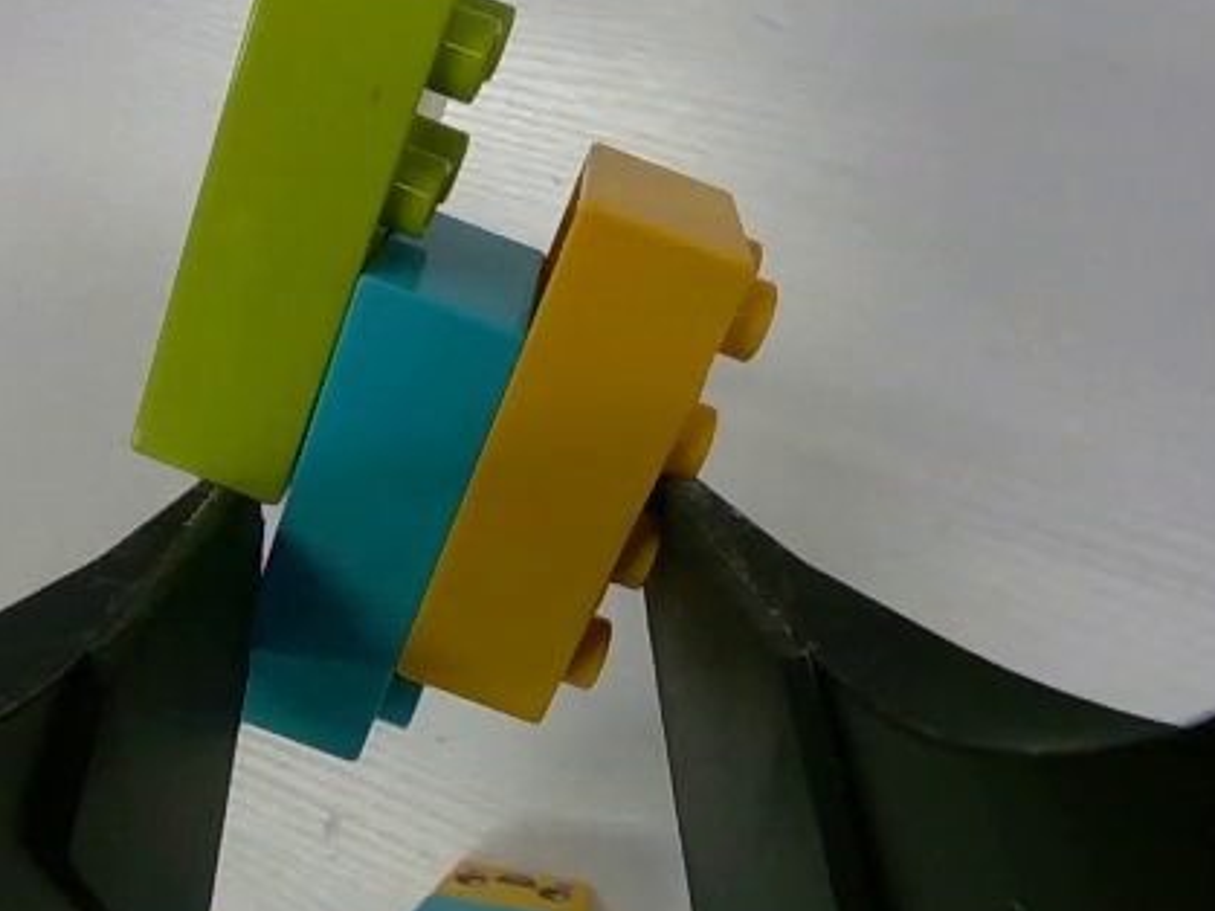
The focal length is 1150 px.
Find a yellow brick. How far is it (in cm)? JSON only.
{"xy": [653, 294], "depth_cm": 11.8}
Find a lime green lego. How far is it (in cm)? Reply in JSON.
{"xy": [378, 18], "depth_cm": 11.3}
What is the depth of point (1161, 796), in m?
0.04
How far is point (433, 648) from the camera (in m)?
0.14
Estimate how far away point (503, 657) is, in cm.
13.6
